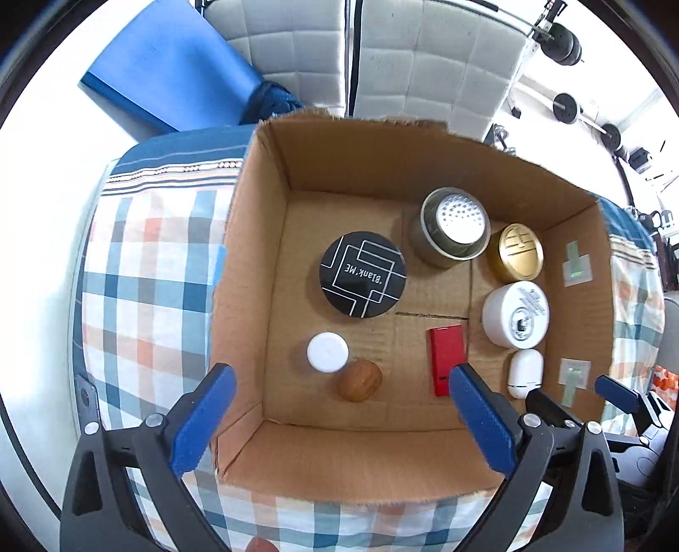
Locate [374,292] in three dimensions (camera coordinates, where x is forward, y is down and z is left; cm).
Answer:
(21.5, 0.4, -2.8)

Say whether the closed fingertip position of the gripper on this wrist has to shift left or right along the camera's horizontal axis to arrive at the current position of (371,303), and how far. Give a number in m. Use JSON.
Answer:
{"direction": "right", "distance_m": 0.026}

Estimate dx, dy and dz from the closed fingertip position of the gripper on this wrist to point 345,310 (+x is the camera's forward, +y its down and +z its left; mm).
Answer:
(84, -17, -5)

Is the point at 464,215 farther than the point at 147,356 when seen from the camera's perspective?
No

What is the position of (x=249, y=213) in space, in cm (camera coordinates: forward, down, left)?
(16.5, -5.1, 6.2)

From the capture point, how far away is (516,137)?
111.6 cm

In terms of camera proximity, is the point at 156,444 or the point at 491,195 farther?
the point at 491,195

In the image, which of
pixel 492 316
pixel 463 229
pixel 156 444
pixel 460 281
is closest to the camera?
pixel 156 444

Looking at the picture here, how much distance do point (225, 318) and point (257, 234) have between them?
7.2 centimetres

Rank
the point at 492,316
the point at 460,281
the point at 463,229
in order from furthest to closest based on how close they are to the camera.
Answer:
the point at 460,281
the point at 492,316
the point at 463,229

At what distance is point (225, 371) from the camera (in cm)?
10.0

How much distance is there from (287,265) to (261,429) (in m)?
0.157

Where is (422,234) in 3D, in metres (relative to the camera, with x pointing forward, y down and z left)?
(0.215, -0.046, -0.072)

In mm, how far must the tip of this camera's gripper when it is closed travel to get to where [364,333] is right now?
110

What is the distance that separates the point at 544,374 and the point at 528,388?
0.170ft

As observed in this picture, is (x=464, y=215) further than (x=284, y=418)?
No

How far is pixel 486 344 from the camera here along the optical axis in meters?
0.238

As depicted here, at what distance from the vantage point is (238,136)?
0.891ft

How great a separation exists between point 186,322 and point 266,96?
2.015ft

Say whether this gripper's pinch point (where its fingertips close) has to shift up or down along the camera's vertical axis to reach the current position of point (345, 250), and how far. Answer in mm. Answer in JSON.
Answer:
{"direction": "up", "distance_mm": 66}

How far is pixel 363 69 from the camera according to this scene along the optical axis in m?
0.427

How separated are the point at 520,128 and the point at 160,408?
2.008 m

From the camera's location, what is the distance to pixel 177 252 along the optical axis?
24.7 cm

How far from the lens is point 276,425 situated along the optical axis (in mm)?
217

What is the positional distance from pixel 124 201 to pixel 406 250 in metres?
0.375

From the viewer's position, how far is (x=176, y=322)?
0.238m

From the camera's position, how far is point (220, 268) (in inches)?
5.39
